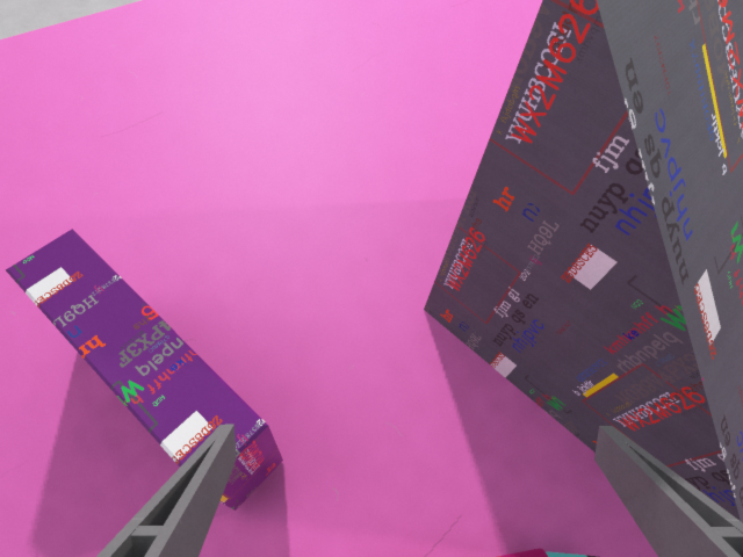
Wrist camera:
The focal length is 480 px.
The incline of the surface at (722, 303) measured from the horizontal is 44°.
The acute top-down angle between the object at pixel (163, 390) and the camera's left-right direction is 41°.
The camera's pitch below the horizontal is 59°.
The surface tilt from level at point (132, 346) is 0°.
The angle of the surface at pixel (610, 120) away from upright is 0°.
